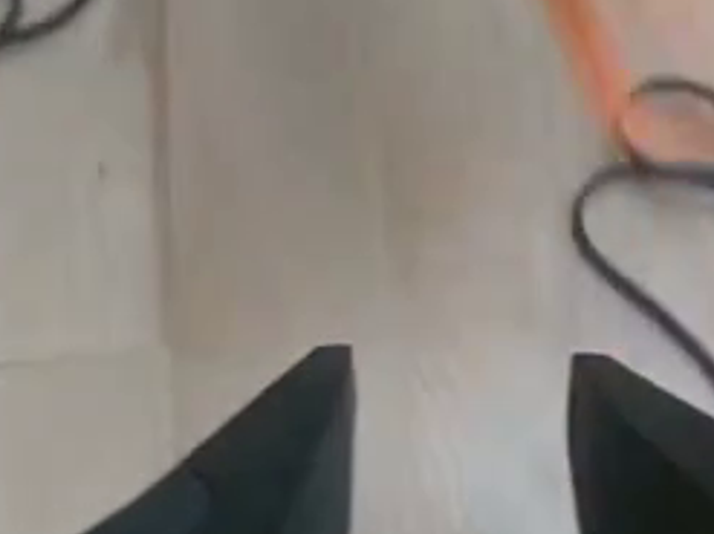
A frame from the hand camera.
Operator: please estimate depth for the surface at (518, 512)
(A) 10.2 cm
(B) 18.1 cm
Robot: B
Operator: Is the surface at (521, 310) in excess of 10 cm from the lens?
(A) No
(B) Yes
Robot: B
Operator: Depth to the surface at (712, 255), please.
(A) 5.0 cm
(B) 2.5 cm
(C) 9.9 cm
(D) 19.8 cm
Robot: D
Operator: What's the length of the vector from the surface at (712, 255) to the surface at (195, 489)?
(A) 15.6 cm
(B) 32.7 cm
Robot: A
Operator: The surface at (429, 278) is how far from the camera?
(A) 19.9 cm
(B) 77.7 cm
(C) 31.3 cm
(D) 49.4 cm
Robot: A
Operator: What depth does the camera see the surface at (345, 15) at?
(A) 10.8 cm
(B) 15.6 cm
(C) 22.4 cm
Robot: C
